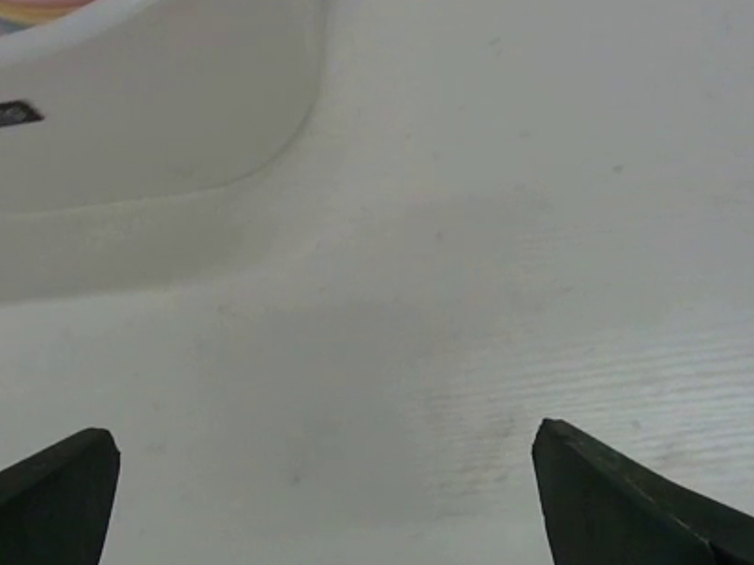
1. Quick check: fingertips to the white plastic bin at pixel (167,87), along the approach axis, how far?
185 millimeters
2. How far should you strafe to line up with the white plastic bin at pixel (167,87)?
Left by 67 millimeters
